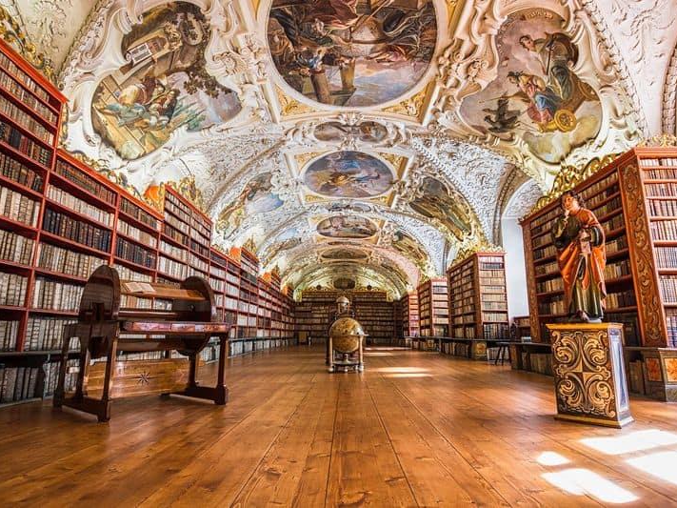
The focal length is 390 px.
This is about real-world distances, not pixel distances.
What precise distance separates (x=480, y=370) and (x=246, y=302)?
10.9 metres

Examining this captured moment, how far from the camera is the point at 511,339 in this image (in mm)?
11259

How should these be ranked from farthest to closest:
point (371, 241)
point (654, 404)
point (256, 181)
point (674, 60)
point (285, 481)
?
point (371, 241), point (256, 181), point (674, 60), point (654, 404), point (285, 481)

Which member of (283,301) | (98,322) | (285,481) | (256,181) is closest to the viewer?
(285,481)

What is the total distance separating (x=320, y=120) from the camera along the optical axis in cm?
947

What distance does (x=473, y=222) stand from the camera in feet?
40.8

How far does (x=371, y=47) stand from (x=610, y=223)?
16.8 feet

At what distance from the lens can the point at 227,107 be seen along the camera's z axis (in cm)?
839

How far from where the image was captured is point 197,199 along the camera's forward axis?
10679 mm

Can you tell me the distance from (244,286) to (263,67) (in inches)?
414

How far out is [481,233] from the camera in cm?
1231

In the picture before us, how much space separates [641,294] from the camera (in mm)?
5492

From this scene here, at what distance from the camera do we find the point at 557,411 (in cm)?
376

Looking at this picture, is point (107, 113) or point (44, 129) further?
point (107, 113)

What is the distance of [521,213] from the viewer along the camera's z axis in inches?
468

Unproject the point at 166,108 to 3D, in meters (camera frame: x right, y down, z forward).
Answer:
(-3.30, -2.80, 7.56)

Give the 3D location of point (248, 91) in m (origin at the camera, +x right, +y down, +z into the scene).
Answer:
(-1.82, -3.29, 7.91)

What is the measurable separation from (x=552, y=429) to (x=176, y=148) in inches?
330

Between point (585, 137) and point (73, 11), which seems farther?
point (585, 137)

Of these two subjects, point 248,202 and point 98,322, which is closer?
point 98,322

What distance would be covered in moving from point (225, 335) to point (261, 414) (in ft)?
3.55

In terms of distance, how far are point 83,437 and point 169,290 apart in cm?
176

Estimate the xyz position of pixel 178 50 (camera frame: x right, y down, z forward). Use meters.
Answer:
(-2.71, -3.44, 6.67)
